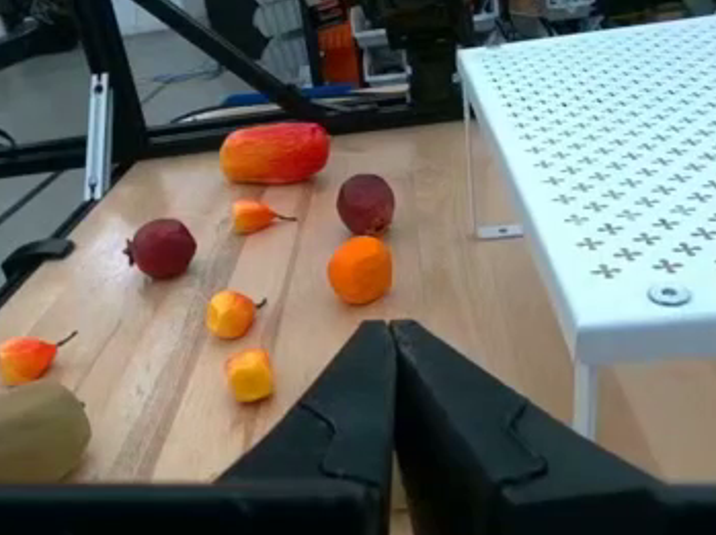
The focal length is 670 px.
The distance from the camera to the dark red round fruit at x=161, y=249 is 50.0 cm.
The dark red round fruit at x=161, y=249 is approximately 4.3 cm in width.
